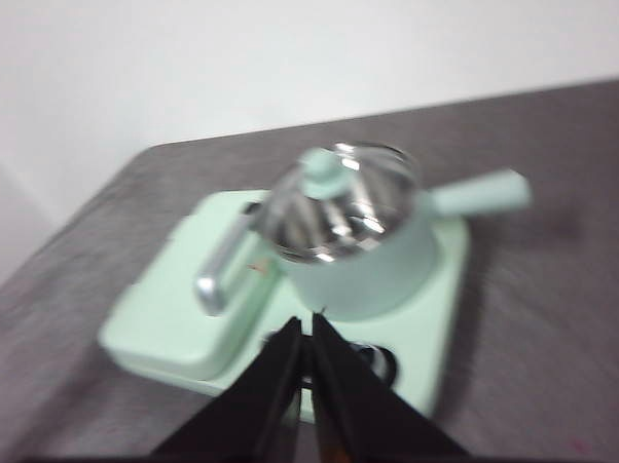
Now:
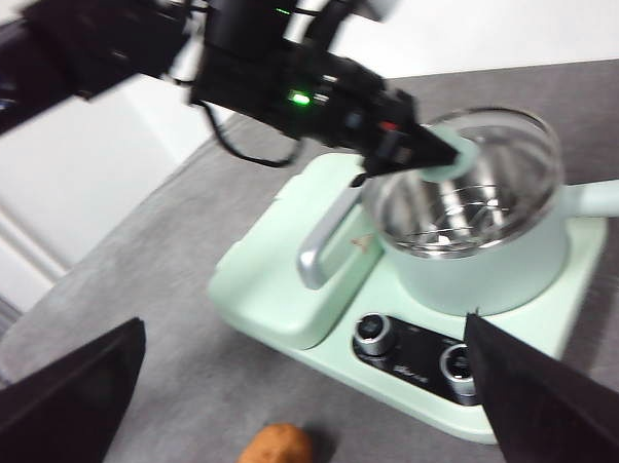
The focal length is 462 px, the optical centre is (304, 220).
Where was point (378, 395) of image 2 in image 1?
hidden
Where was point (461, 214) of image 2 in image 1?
[345, 226]
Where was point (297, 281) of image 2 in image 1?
[197, 311]
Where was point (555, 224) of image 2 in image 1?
[421, 225]
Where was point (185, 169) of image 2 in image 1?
[72, 227]
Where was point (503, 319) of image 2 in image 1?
[390, 317]
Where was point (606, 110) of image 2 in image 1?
[456, 140]
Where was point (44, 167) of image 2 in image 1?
out of view
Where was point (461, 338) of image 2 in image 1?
[356, 339]
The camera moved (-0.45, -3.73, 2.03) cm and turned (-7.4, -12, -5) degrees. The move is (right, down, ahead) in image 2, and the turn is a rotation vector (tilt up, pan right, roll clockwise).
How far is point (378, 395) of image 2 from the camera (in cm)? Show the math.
Match in image 1: hidden, so can't triangulate
Estimated depth ~ 39.7 cm
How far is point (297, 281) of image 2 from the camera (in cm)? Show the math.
Match in image 1: (197, 311)
Lens distortion: small
With the camera's turn undone = (197, 311) rotated by (7.4, 12, 5) degrees = (292, 243)
Shift in y = 243 - 281 = -38 px
Pixels from centre = 243 - 220 = 23 px
Depth = (focal length * move down - pixels from centre * move ahead) / shift = (462 * (-3.73) - 23 * 2.03) / (-38) = (-1723.26 - 46.69) / (-38) = -1769.95 / (-38) = 46.6 cm
